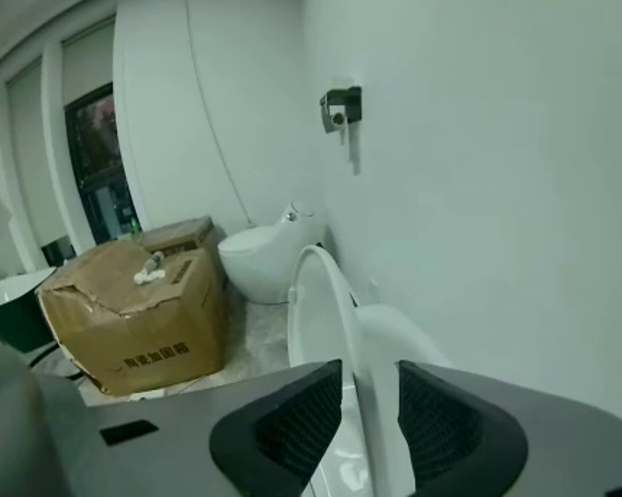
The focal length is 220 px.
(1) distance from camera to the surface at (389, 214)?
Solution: 23.7 in
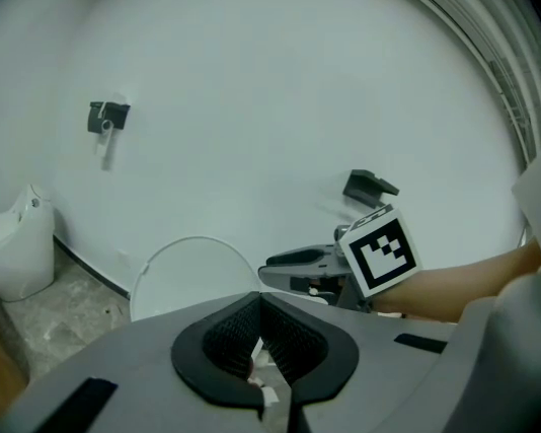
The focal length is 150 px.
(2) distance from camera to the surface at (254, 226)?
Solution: 22.6 in
